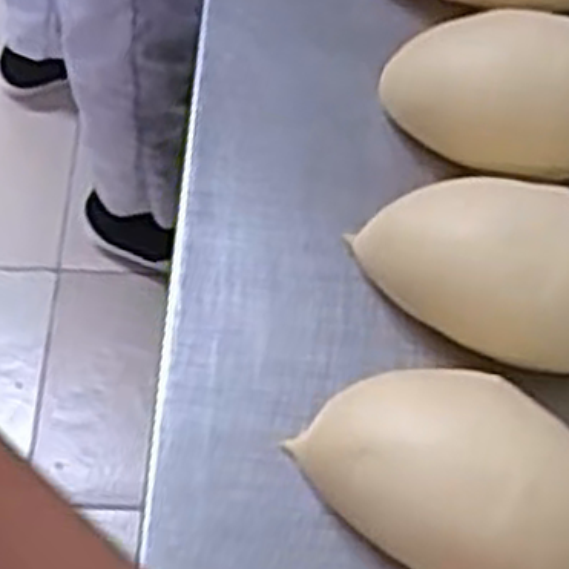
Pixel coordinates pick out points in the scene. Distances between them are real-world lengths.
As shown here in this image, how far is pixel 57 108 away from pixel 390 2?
107.8cm

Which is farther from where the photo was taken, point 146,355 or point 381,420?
point 146,355

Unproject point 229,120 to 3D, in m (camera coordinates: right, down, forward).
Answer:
(-0.025, -0.076, 0.533)

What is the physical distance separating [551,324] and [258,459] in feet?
0.419

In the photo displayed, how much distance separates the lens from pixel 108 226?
1.409 m

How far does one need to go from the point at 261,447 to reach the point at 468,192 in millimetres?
133

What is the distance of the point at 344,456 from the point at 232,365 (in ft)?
0.267

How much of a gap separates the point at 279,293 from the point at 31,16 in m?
1.049

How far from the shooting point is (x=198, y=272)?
1.612 ft

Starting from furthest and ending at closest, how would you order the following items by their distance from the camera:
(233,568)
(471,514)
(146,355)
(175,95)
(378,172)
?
1. (146,355)
2. (175,95)
3. (378,172)
4. (233,568)
5. (471,514)

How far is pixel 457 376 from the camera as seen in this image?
17.02 inches

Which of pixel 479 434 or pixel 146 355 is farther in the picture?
pixel 146 355

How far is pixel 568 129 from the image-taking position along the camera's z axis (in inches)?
19.54

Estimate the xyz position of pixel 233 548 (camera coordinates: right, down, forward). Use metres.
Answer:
(-0.019, 0.100, 0.436)

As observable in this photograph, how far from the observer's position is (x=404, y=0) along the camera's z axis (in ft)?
1.852

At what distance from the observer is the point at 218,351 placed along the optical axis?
473 mm

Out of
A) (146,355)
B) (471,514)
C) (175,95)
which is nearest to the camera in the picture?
(471,514)

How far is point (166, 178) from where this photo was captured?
4.121ft

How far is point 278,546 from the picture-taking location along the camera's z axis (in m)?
0.436

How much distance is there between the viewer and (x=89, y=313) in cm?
143.4

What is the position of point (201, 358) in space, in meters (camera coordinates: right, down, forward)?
(-0.034, 0.030, 0.471)

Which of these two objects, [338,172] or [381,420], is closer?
[381,420]

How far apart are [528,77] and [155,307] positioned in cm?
98.5
